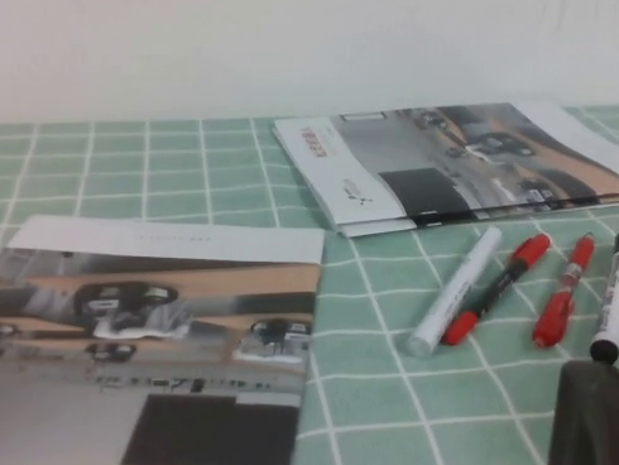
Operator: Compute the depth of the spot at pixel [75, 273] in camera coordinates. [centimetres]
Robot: approx. 49.9cm
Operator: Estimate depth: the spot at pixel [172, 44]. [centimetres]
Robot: approx. 71.7cm
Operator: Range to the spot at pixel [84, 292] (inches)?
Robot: approx. 18.9in
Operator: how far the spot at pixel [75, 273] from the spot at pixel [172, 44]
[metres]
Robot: approx. 0.296m
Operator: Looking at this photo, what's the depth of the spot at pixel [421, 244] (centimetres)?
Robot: approx. 54.1cm
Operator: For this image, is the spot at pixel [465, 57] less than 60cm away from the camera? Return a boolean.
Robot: false
